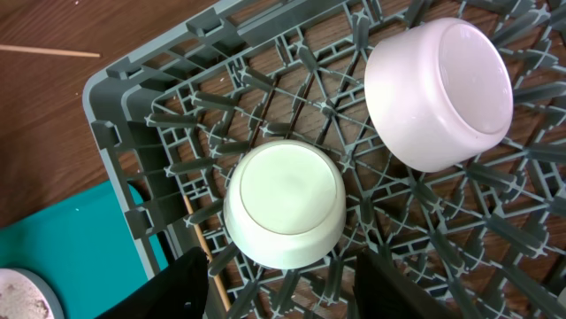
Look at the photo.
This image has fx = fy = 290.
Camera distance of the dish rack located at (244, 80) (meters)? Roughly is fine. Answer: 0.25 m
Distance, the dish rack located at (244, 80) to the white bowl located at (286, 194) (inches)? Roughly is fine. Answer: 4 in
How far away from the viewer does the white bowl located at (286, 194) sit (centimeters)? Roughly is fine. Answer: 24 cm
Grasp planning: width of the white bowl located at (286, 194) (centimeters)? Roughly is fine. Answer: 10 cm
